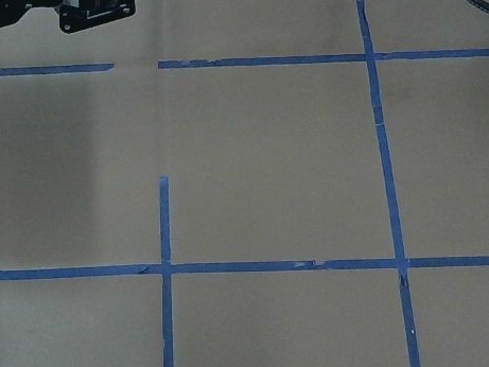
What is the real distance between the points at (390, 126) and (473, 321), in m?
0.218
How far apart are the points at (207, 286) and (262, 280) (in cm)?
5.8
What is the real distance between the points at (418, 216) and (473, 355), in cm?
14.4
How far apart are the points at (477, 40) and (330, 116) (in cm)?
20.2
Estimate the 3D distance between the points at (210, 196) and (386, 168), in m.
0.197
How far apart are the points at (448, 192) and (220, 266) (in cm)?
26.1
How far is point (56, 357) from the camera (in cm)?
75.2
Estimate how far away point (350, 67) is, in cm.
86.8
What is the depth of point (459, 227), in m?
0.787
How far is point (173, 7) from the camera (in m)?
0.914
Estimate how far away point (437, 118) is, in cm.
83.6
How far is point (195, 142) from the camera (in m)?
0.840
